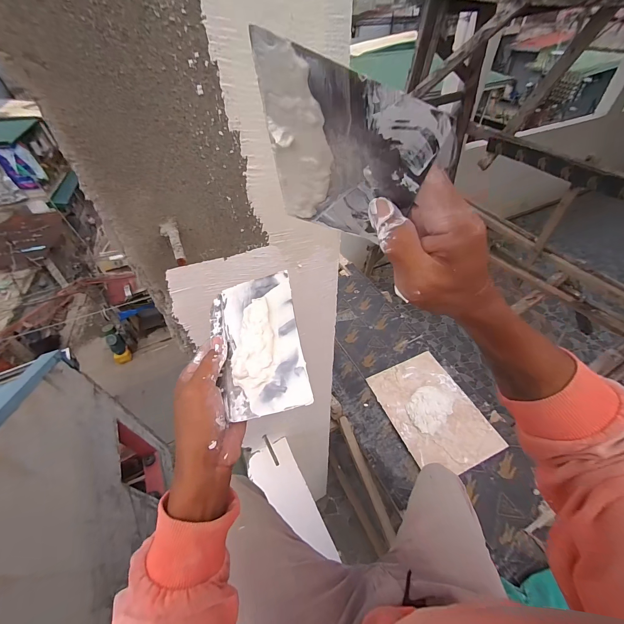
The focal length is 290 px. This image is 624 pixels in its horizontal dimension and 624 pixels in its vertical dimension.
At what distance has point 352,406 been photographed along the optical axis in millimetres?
1309

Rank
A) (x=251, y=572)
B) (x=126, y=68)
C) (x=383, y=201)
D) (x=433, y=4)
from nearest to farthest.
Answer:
(x=383, y=201), (x=126, y=68), (x=251, y=572), (x=433, y=4)

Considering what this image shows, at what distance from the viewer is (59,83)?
225mm

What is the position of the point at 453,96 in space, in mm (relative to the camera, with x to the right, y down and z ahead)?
(1003, -1535, 2067)

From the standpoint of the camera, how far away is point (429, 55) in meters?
1.66

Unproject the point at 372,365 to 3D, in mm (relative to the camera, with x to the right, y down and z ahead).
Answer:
(293, 261, 1420)

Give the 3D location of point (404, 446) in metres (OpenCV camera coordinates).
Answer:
(0.379, 0.553, 1.192)

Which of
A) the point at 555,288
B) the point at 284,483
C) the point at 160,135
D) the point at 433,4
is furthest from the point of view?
the point at 555,288

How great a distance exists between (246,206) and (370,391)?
1151mm

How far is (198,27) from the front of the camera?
9.56 inches

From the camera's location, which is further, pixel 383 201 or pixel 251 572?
pixel 251 572

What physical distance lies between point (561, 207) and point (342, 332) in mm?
1809

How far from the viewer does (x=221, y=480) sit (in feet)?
0.86

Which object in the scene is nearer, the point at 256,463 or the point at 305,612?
the point at 305,612

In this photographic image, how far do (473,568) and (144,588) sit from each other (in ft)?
1.86

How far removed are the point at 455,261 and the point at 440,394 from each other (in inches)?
50.45

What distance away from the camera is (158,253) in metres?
0.34

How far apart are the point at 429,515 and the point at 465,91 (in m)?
2.48

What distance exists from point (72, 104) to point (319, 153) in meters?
0.22

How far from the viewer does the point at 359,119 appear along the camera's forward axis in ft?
0.46

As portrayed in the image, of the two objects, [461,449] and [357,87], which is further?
[461,449]

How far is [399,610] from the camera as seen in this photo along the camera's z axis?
423mm

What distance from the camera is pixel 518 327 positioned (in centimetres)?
22.5
